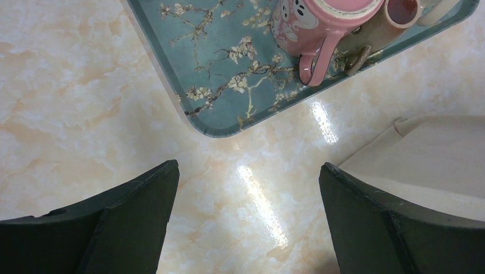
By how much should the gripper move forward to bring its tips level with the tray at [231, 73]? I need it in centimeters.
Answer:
19.2
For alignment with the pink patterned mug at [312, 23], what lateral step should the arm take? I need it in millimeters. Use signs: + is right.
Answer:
62
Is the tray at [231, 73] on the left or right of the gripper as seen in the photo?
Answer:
left
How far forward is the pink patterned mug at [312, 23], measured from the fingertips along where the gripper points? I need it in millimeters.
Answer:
152
